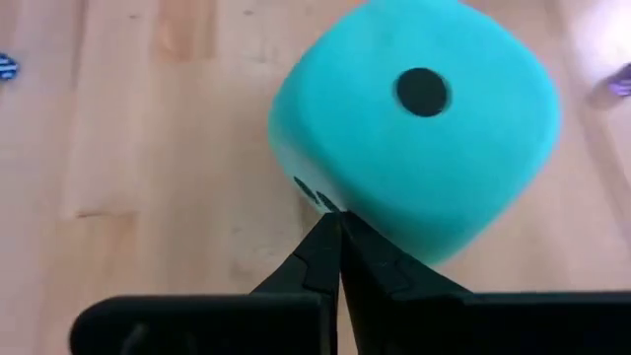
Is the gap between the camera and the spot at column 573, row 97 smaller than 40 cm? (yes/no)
yes
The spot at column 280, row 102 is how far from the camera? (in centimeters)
11.5 cm or so.
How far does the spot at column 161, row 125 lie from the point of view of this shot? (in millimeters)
Approximately 188 mm.
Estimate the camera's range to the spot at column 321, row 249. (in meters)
Depth: 0.077 m.
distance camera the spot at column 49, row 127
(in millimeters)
189 mm from the camera.
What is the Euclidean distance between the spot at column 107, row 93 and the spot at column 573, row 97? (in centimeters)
About 27.7 cm, straight-line.
